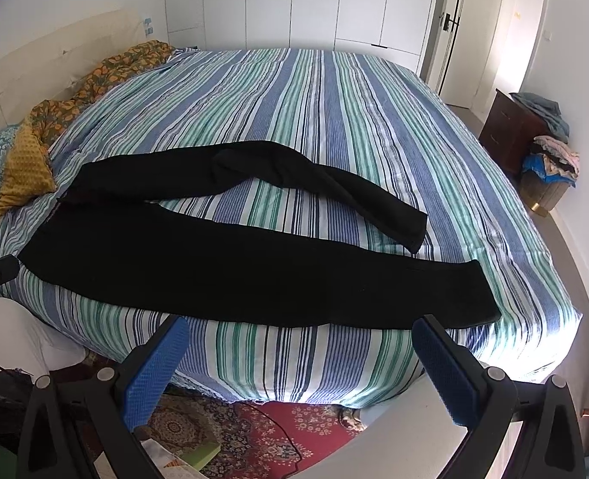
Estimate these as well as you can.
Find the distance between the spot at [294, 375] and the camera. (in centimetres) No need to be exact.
About 31 cm.
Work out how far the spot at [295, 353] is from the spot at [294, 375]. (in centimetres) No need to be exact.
That's roughly 4 cm.
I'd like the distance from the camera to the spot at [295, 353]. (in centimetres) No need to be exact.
That's 30 cm.
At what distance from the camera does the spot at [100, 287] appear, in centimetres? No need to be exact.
Depth: 33 cm.
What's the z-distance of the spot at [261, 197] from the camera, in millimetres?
Roughly 491 mm from the viewpoint.
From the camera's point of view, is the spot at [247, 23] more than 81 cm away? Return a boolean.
True
